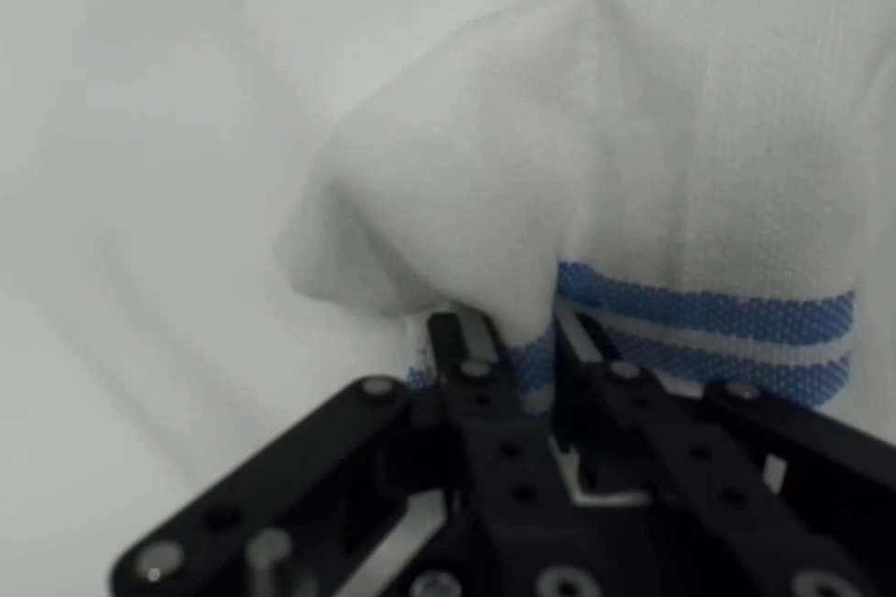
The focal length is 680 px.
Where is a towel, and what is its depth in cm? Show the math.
Pixel: (605, 160)
Endpoints: (307, 184), (872, 175)
Size in pixels = sqrt((872 - 307)^2 + (184 - 175)^2) = 565 px
Actual size ≈ 11.9 cm
Distance from the camera = focal length * actual size / size in pixels = 680 * 11.9 / 565 = 14.3 cm
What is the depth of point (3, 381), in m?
0.252
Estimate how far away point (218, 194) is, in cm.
20.3
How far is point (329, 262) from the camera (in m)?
0.168
